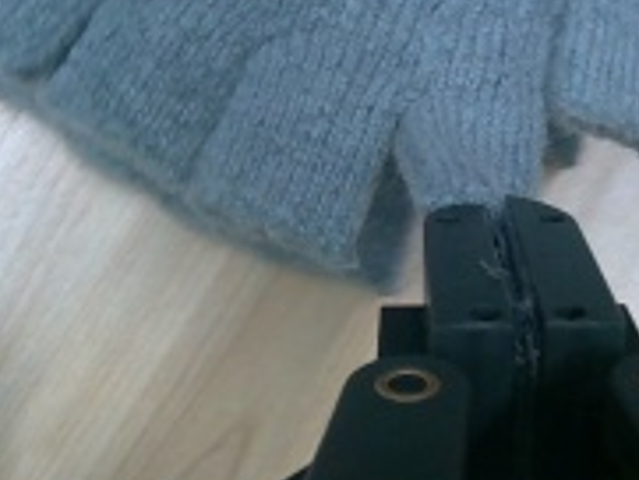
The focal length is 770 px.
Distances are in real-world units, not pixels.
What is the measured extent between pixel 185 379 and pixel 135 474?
0.87 inches

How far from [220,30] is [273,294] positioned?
0.054 meters

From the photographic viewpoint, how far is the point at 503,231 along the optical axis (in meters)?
0.107

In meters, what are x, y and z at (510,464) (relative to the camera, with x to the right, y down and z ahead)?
(0.022, 0.026, 0.085)

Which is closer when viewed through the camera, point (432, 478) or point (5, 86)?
point (432, 478)

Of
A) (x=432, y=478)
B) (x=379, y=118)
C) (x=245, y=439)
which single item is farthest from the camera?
(x=245, y=439)

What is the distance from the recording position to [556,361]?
0.261 ft

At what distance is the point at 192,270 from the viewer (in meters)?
0.166

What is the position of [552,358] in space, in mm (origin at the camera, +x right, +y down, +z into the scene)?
(25, 13, 79)

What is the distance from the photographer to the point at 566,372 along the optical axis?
0.261ft

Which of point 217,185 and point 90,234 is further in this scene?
point 90,234

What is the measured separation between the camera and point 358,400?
0.074 m

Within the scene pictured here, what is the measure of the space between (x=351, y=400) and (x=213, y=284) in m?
0.095

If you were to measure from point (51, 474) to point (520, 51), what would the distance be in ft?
0.417

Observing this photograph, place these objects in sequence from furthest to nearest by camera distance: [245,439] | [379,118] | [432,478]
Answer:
[245,439], [379,118], [432,478]

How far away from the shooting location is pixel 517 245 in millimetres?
98

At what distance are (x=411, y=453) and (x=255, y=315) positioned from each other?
101mm

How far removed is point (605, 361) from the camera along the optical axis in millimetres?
79

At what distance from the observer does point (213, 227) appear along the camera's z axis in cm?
16.6

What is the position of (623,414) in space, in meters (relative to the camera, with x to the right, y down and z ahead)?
(0.029, 0.017, 0.069)

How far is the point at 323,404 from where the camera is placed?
0.163 m

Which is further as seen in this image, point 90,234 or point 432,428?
point 90,234
